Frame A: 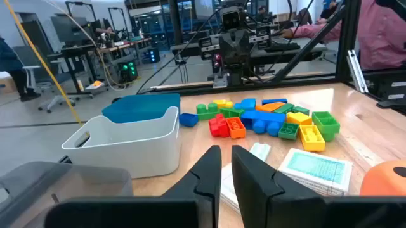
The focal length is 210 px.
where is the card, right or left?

right

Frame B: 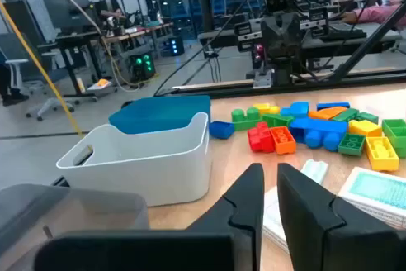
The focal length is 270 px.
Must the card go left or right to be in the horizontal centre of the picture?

left

